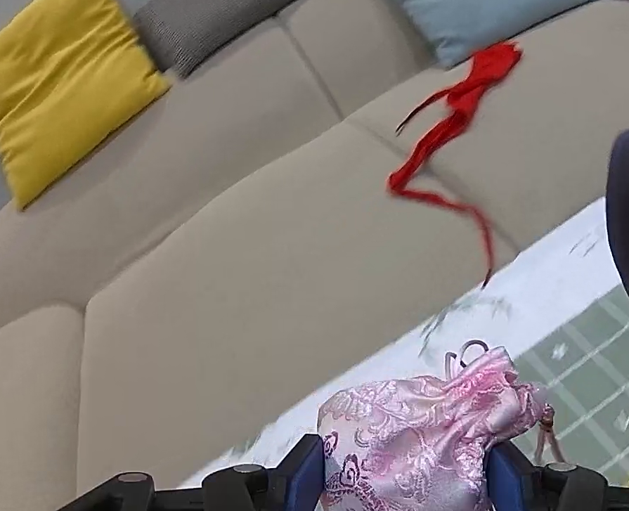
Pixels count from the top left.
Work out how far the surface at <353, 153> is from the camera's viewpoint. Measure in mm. 934
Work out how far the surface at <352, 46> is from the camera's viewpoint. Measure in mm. 1100
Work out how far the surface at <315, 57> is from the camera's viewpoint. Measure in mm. 1108
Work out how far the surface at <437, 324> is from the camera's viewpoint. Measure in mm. 555
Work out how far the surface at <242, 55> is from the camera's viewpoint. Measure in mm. 1096
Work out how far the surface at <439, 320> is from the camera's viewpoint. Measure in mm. 561
